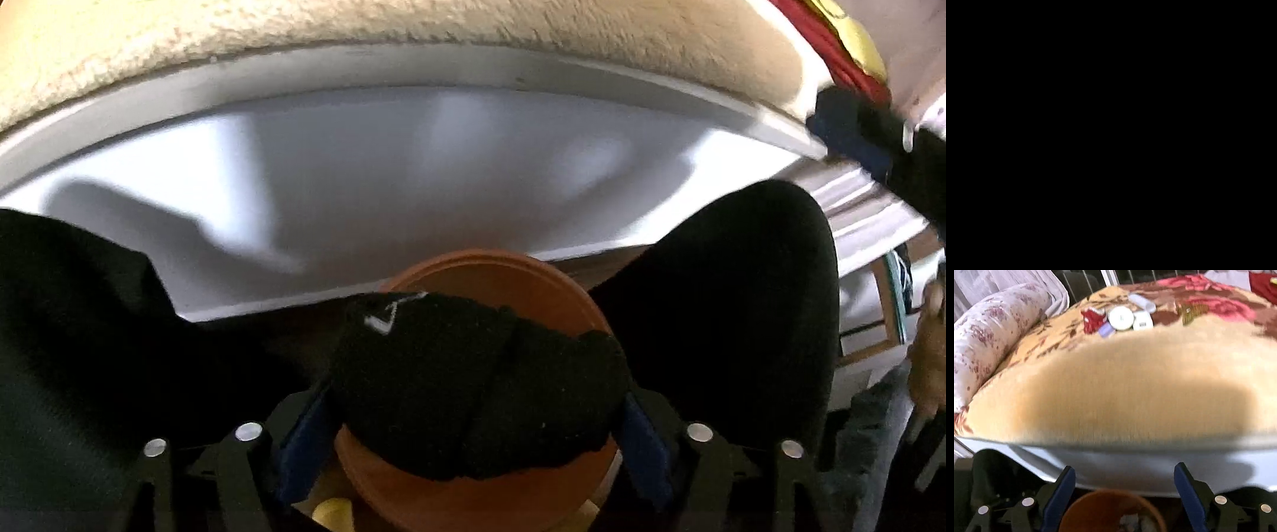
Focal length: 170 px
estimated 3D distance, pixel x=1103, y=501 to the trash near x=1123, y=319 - 420 millimeters
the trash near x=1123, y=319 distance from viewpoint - 301 millimeters
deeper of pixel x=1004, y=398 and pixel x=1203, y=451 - pixel x=1004, y=398
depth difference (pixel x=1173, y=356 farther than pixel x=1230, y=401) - 50 millimeters
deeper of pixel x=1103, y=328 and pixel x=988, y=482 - pixel x=1103, y=328
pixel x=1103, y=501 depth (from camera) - 373 millimeters
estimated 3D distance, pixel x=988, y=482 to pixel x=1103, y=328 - 385 millimeters
